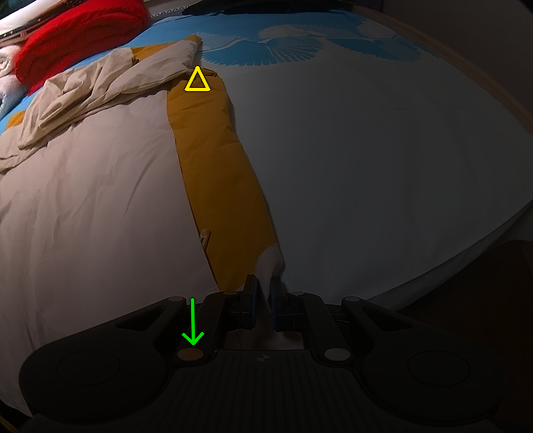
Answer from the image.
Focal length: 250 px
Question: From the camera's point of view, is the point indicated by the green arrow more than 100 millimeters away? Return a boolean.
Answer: false

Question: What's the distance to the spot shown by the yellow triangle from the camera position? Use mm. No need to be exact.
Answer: around 317 millimeters

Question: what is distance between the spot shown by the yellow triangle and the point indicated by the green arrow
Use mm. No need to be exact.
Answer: around 367 millimeters

